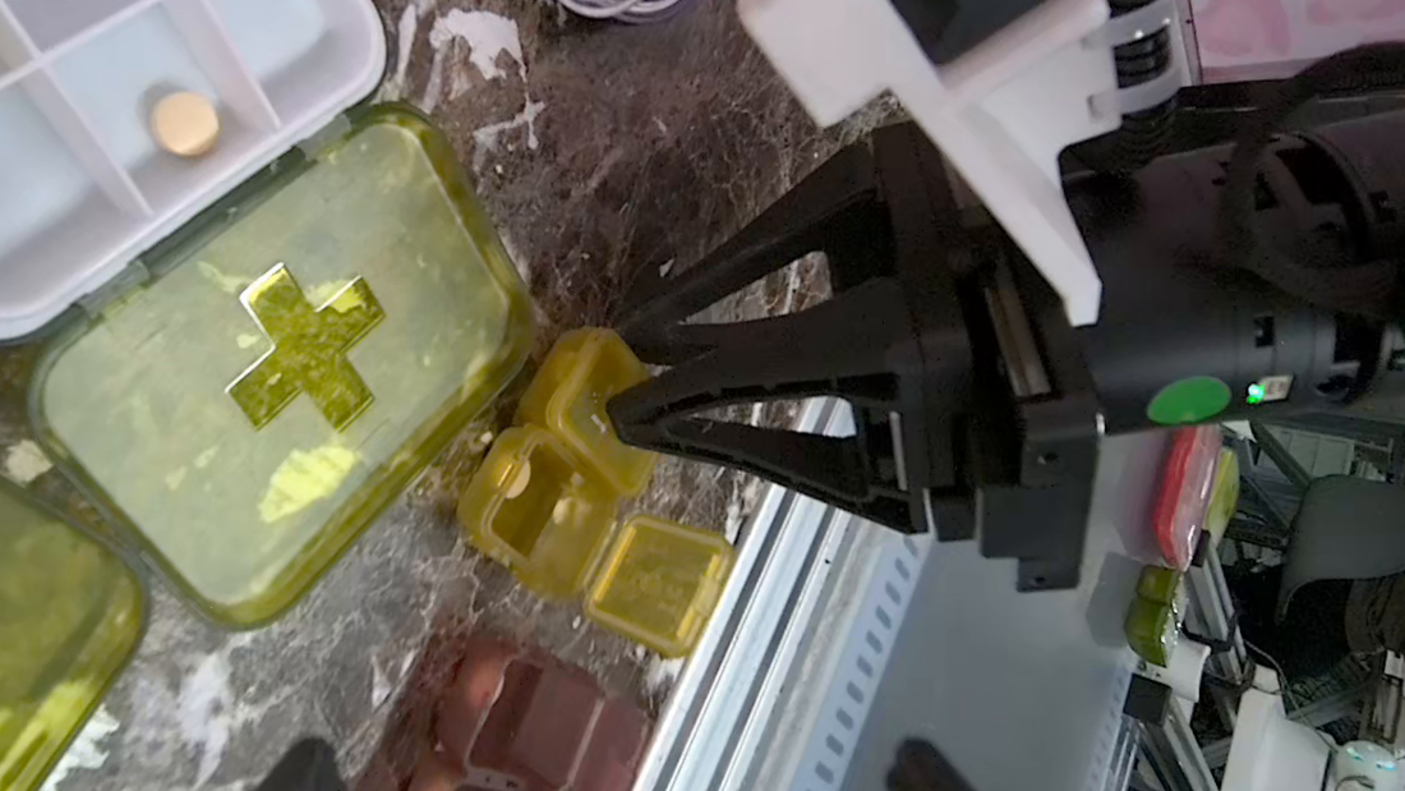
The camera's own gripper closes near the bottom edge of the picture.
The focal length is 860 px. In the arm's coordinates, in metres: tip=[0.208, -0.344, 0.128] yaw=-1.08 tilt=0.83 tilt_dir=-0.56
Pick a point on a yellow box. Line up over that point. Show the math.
Yellow box: at (593, 367)
Going straight down, the gripper lands at: (226, 513)
Gap right in the image ≈ 0.084 m
Gap up in the image ≈ 0.022 m
Image right, in the arm's axes = (cos(yaw), sin(yaw)) = (cos(-1.08), sin(-1.08)) = (0.471, -0.882)
Image up, in the arm's axes = (-sin(yaw), cos(yaw)) = (0.882, 0.471)
Move = gap right * image right + gap up * image up = 0.084 * (0.471, -0.882) + 0.022 * (0.882, 0.471) = (0.059, -0.064) m
New position = tip + move = (0.208, -0.344) + (0.059, -0.064) = (0.267, -0.408) m
Distance to move = sqrt(0.059^2 + (-0.064)^2) = 0.087 m
Lined up already (within 0.02 m)? 0.087 >= 0.02, so no
